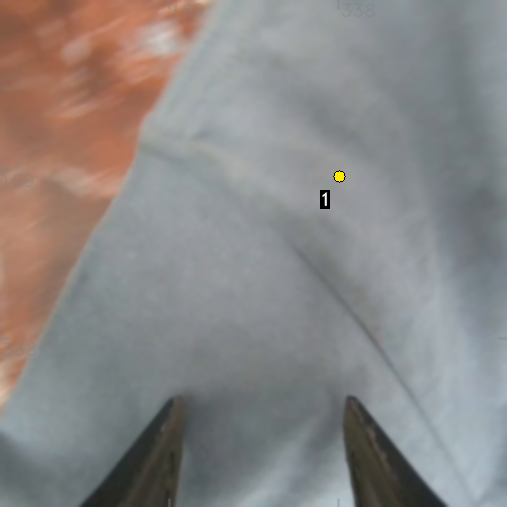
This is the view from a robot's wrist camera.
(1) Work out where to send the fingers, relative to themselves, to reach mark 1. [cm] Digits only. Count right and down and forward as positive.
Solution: 2.8, -6.6, 3.7
